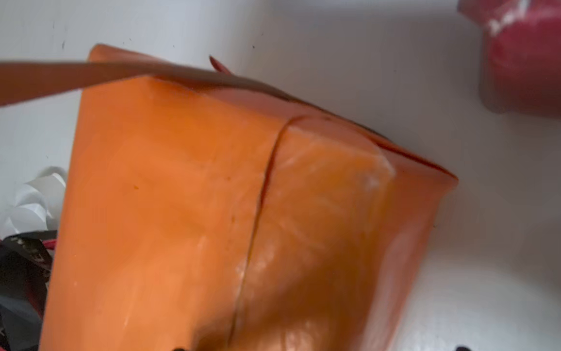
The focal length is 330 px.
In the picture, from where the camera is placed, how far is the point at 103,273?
0.412ft

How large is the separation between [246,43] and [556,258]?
0.18 meters

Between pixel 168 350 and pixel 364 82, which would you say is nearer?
pixel 168 350

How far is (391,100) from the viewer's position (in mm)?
143

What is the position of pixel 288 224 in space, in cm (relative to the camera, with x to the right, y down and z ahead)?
(0.2, 1.1, 7.8)

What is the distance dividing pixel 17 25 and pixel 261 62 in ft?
1.07

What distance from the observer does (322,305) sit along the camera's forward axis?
0.07m

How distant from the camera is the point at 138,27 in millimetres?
253

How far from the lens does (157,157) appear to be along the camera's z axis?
10.8 cm

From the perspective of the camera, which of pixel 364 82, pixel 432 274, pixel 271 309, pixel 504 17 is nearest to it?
pixel 504 17

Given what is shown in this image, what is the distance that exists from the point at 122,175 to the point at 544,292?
15.6 cm

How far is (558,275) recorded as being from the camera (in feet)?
0.35

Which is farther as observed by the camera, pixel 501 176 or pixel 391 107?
pixel 391 107

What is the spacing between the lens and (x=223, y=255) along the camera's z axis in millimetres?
88

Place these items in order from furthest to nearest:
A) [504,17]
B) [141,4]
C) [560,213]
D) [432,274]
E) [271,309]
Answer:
1. [141,4]
2. [432,274]
3. [560,213]
4. [271,309]
5. [504,17]

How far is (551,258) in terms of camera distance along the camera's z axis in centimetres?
10.7

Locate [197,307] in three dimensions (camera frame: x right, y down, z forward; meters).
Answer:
(-0.022, 0.034, 0.092)

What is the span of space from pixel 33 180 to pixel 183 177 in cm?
31.2

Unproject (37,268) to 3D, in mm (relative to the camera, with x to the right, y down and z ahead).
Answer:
(-195, 71, 289)

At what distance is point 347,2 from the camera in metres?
0.16

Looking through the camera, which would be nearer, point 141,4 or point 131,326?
point 131,326

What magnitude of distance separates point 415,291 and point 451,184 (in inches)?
1.80
